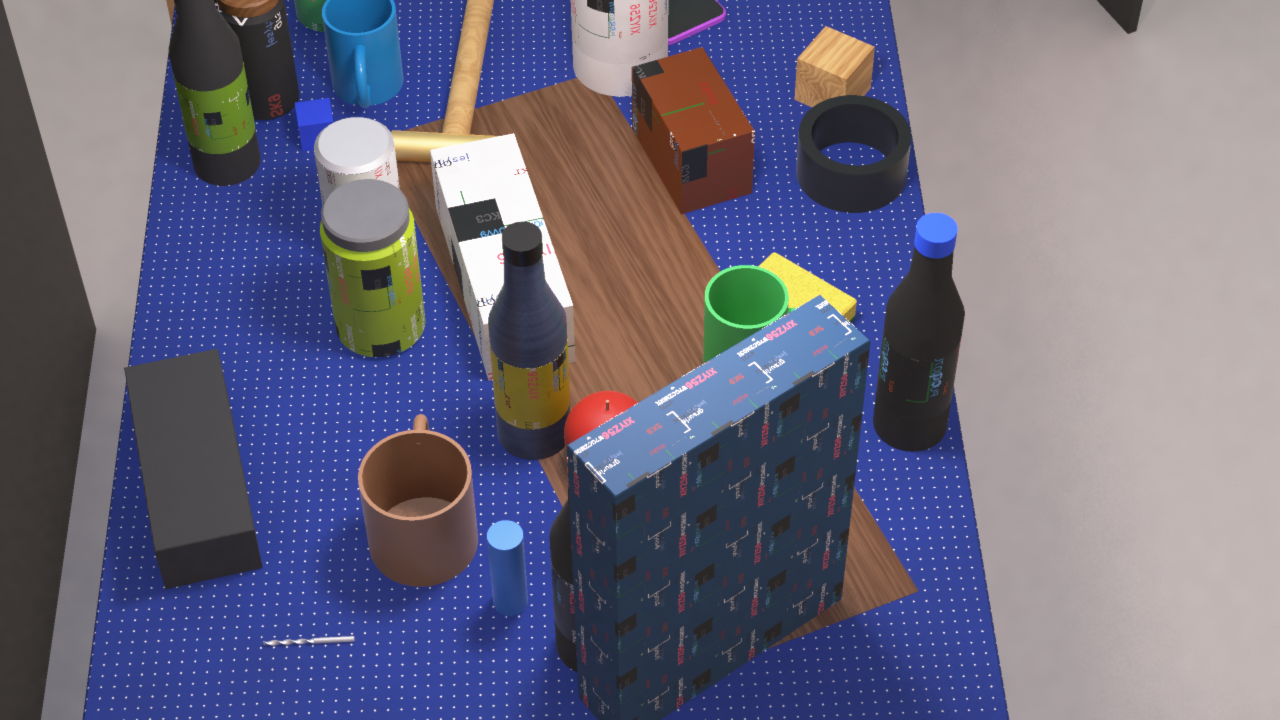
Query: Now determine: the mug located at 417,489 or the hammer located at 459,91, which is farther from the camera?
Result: the hammer
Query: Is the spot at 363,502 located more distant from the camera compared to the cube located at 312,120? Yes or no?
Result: no
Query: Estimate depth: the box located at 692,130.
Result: 1.97 meters
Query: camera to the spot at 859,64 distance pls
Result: 2.06 meters
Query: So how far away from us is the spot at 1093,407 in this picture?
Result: 2.73 meters
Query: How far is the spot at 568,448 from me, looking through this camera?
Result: 1.47 meters
